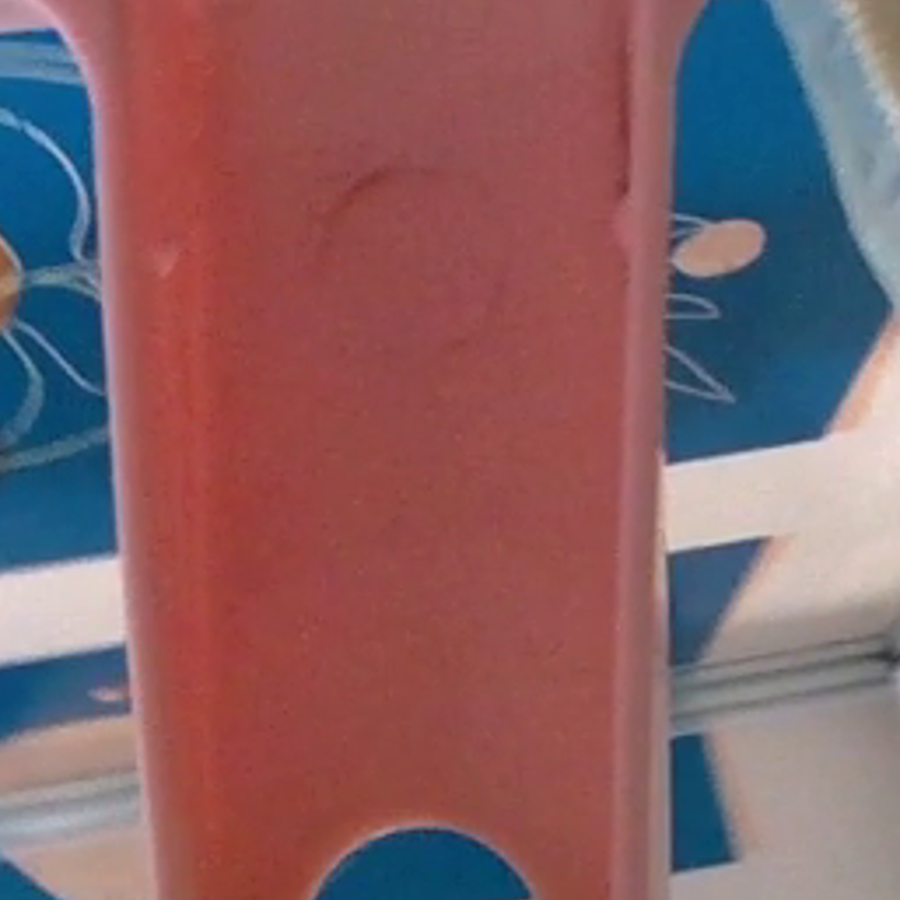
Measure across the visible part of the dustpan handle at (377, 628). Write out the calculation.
Actual size ≈ 2.6 cm
Endpoints: (134, 628), (656, 628)
Apparent size = 656 - 134 = 522 px
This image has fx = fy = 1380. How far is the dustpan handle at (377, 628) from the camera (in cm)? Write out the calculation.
Depth = focal length * actual size / apparent size = 1380 * 2.6 / 522 = 6.9 cm
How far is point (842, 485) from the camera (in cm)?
74.3
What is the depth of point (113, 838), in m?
0.998
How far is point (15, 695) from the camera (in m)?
0.819
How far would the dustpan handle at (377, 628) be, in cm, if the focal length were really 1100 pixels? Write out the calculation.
Depth = focal length * actual size / apparent size = 1100 * 2.6 / 522 = 5.5 cm
